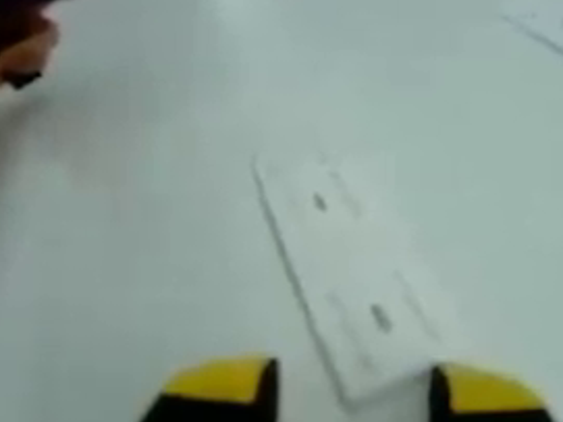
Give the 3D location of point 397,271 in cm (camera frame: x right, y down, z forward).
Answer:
(4.2, 2.2, 15.4)

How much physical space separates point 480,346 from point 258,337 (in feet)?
0.243

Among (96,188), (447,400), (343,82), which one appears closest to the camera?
(447,400)

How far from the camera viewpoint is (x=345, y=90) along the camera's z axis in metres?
0.247

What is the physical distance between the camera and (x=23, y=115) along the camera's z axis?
0.315 metres

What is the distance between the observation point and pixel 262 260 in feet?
0.559

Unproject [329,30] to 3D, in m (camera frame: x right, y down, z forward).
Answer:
(0.035, -0.140, 0.317)

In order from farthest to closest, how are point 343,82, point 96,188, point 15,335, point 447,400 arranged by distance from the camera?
point 343,82, point 96,188, point 15,335, point 447,400

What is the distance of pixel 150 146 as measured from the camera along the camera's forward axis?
242 mm

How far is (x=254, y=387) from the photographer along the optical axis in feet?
0.312

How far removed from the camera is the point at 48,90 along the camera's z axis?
0.338 metres

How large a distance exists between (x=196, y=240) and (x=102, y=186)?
0.076 m

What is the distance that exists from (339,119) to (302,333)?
0.408ft

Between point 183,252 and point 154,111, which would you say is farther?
point 154,111

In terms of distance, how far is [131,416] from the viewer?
5.20 inches

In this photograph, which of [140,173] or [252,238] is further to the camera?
[140,173]

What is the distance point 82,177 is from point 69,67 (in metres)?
0.199

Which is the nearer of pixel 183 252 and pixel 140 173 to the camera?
pixel 183 252

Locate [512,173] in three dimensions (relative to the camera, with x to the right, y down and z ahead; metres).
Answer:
(0.103, -0.015, 0.176)

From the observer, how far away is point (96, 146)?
25.3cm

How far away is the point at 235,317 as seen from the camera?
6.08 inches

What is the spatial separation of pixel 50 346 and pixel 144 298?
4.7 centimetres

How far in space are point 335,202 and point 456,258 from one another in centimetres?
5.7
